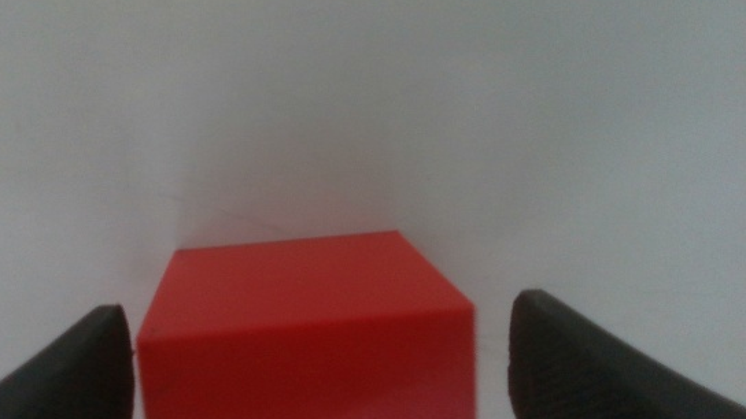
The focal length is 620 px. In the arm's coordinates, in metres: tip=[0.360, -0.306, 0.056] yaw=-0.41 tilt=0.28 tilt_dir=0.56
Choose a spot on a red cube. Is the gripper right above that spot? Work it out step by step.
Red cube: at (306, 338)
Where the gripper would land: (327, 349)
Offset right in the picture ≈ -0.007 m
Offset up in the picture ≈ 0.010 m
Picture right, in the arm's axes = (cos(yaw), sin(yaw)) = (cos(-0.41), sin(-0.41)) = (0.917, -0.399)
Picture up, in the arm's axes = (-sin(yaw), cos(yaw)) = (0.399, 0.917)
Move = offset right × picture right + offset up × picture up = -0.007 × (0.917, -0.399) + 0.010 × (0.399, 0.917) = (-0.002, 0.012) m
New position = tip + move = (0.360, -0.306) + (-0.002, 0.012) = (0.358, -0.294) m
Distance to move = √((-0.002)² + 0.012²) = 0.012 m
Lined up (within 0.02 m)? 0.012 < 0.02, so yes
